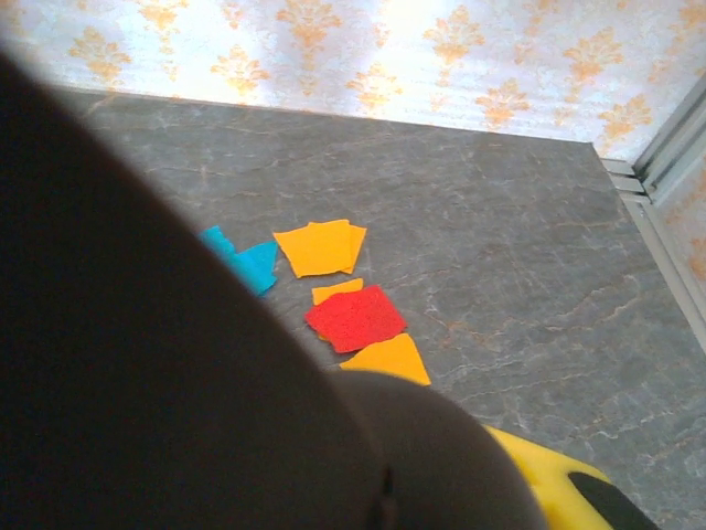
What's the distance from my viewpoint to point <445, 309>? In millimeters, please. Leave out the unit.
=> 339
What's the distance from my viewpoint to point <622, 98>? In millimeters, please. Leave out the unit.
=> 463
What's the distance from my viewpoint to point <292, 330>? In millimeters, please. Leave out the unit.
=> 313
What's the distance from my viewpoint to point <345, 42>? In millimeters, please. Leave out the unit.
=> 424
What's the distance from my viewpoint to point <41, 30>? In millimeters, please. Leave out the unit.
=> 421
